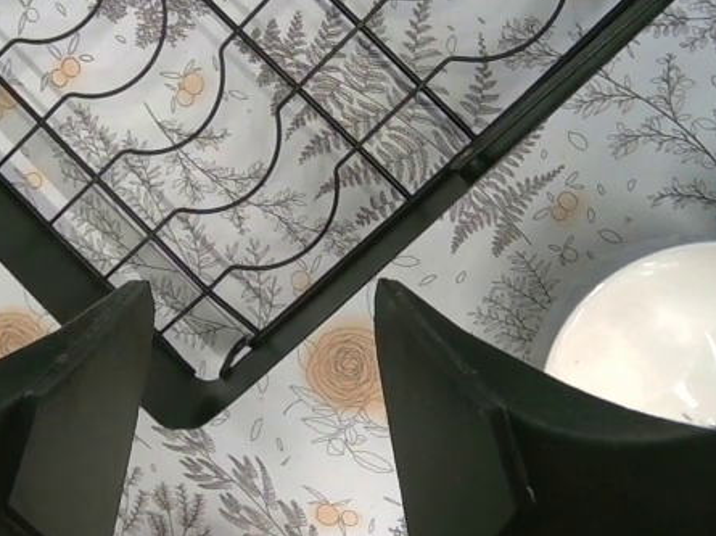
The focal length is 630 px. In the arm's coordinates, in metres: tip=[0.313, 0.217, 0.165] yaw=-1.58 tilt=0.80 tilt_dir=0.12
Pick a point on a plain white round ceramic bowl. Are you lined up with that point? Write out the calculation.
Plain white round ceramic bowl: pixel (676, 338)
Spot straight below the gripper: (306, 229)
Error right in the picture: about 0.166 m
Error up in the picture: about -0.046 m
Picture right, in the arm's axes = (cos(yaw), sin(yaw)) = (cos(-1.58), sin(-1.58)) = (-0.009, -1.000)
Picture up, in the arm's axes = (-sin(yaw), cos(yaw)) = (1.000, -0.009)
Move = error right * picture right + error up * picture up = 0.166 * (-0.009, -1.000) + (-0.046) * (1.000, -0.009) = (-0.047, -0.166) m
Target = tip + move = (0.313, 0.217) + (-0.047, -0.166) = (0.266, 0.051) m
Distance to move = sqrt((-0.047)^2 + (-0.166)^2) = 0.173 m
Lined up (within 0.02 m)? 0.173 >= 0.02, so no
